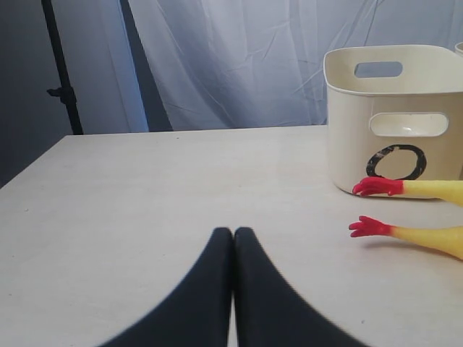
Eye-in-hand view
How far is the rubber chicken displaced sideways from the gripper fingers? Measure in cm. Roughly is fine. Say it as you would aloud.
Answer:
Right: twenty-one centimetres.
What is the distance between the camera and the rubber chicken? Measure in cm. Roughly is fine. Say it as you would aloud.
Answer:
Thirty-five centimetres.
